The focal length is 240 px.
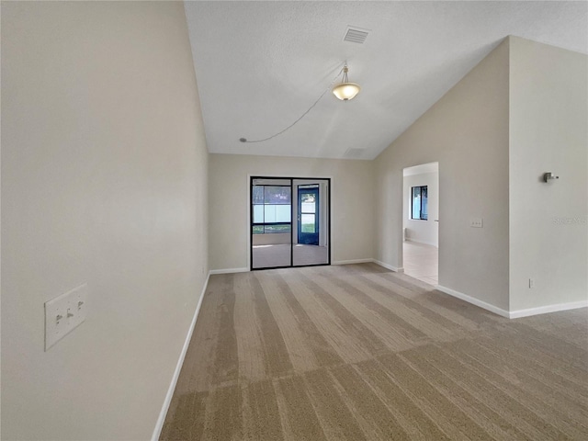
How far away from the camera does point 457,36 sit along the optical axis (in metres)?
2.88

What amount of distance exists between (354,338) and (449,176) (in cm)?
292

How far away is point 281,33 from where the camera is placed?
2.70m

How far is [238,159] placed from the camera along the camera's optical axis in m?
5.27

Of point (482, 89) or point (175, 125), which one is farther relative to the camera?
point (482, 89)

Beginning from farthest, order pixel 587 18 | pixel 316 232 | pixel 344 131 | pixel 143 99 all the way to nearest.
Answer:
pixel 316 232 > pixel 344 131 > pixel 587 18 > pixel 143 99

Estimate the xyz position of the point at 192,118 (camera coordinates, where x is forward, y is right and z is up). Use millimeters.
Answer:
(2816, -1171, 1181)

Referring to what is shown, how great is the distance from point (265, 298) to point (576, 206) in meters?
4.44

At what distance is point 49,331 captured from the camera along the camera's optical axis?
0.61m

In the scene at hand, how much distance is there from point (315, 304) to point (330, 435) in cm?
200

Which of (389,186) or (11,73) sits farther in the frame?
(389,186)

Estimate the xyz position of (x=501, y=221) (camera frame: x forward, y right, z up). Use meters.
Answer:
(3.07, 2.61, -0.02)

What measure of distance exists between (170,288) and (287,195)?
672 cm

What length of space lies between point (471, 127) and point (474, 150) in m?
0.33

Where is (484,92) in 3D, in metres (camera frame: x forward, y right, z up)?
(3.24, 2.53, 1.70)

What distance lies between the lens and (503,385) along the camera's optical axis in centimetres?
187

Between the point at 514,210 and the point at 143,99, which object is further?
the point at 514,210

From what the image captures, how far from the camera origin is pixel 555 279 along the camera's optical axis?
10.5 ft

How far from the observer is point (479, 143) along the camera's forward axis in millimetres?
3330

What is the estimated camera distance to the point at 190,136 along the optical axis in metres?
2.67

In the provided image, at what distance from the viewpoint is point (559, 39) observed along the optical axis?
300 cm

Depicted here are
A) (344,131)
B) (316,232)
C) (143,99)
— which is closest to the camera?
(143,99)

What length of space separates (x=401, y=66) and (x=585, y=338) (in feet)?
12.1
